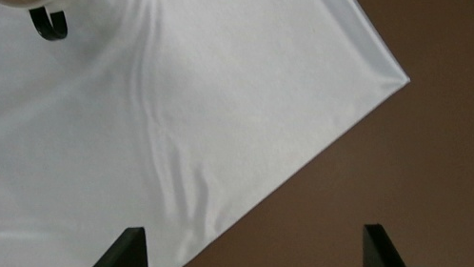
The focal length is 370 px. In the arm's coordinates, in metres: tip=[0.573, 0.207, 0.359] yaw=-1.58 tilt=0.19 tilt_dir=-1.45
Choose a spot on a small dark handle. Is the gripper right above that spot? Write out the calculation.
Small dark handle: pixel (48, 24)
Going straight down, the gripper lands at: (221, 117)
Gap right in the picture ≈ -0.185 m
Gap up in the picture ≈ 0.119 m
Picture right, in the arm's axes = (cos(yaw), sin(yaw)) = (cos(-1.58), sin(-1.58)) = (-0.009, -1.000)
Picture up, in the arm's axes = (-sin(yaw), cos(yaw)) = (1.000, -0.009)
Move = gap right × picture right + gap up × picture up = -0.185 × (-0.009, -1.000) + 0.119 × (1.000, -0.009) = (0.121, 0.184) m
Target = tip + move = (0.573, 0.207) + (0.121, 0.184) = (0.694, 0.391) m
Distance to move = √(0.121² + 0.184²) = 0.220 m
Lined up (within 0.02 m)? 0.220 ≥ 0.02, so no
